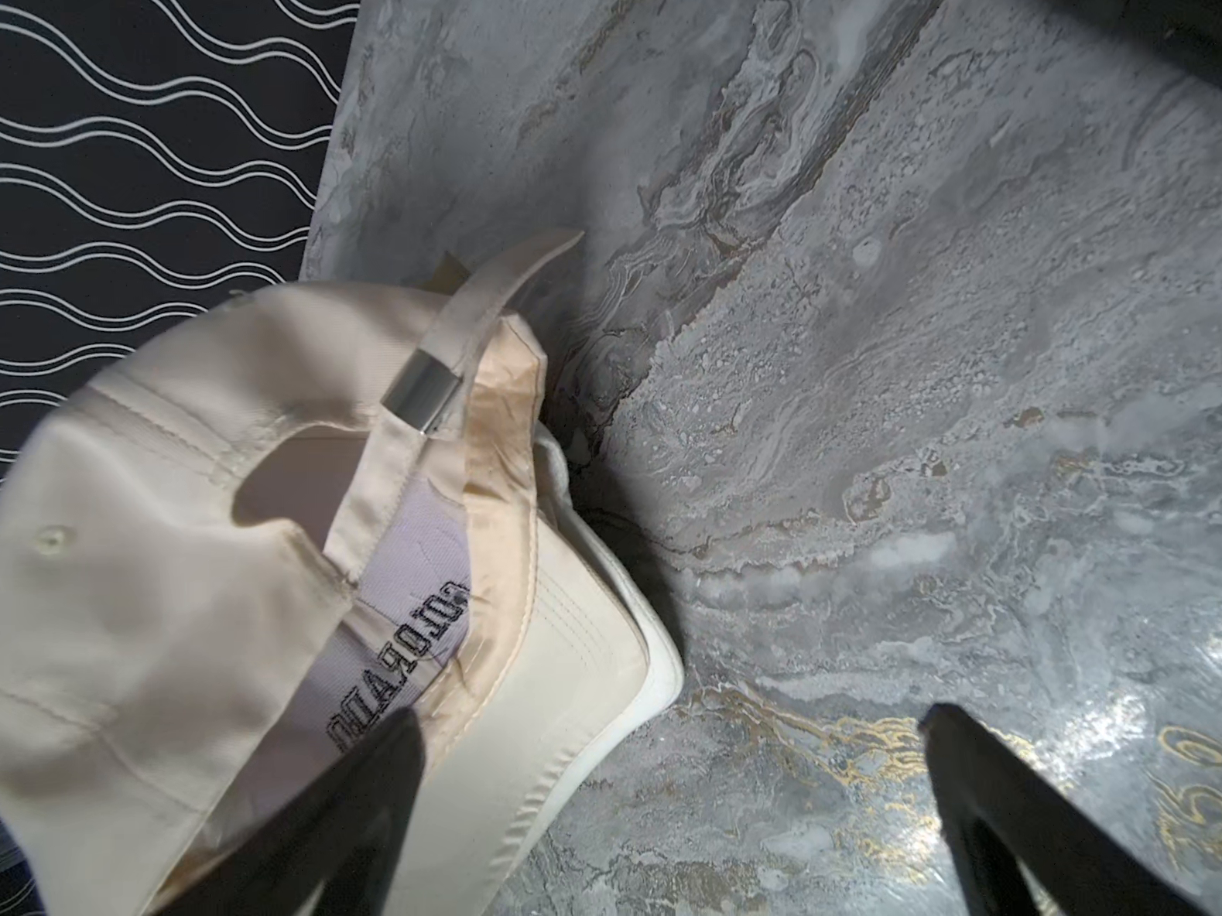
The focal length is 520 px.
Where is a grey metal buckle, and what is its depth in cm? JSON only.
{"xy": [418, 398], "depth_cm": 17.5}
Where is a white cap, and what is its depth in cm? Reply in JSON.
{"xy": [268, 556], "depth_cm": 17.0}
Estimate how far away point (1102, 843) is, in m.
0.06
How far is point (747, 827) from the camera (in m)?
0.28
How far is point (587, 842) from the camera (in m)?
0.34
